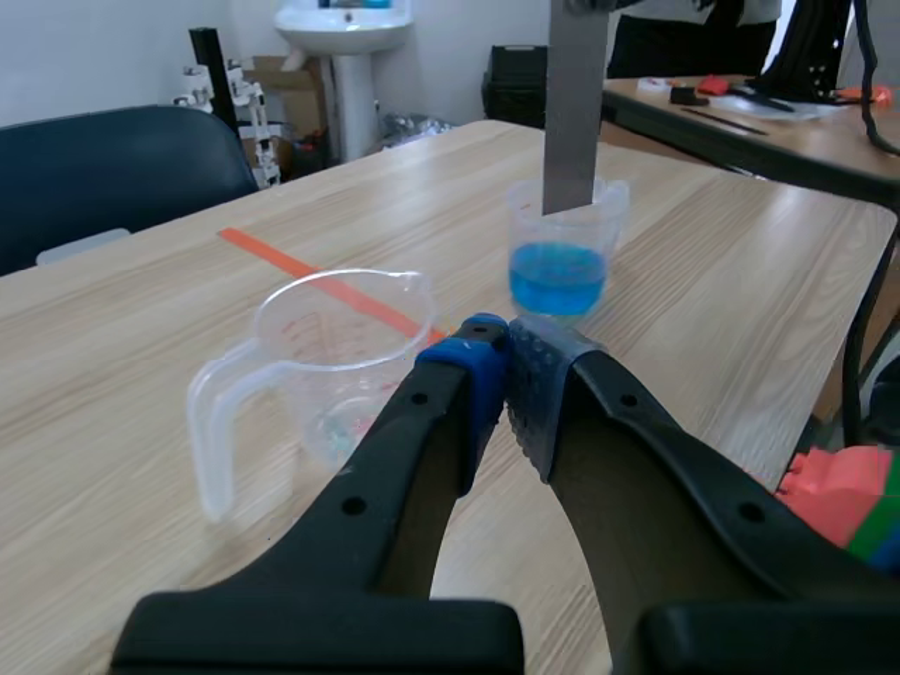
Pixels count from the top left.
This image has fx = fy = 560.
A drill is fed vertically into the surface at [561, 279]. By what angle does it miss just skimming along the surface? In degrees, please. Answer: 5°
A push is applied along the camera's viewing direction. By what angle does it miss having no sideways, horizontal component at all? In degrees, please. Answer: 55°
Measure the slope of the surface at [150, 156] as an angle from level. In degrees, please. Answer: 56°
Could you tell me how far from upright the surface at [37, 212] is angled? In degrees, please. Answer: 14°
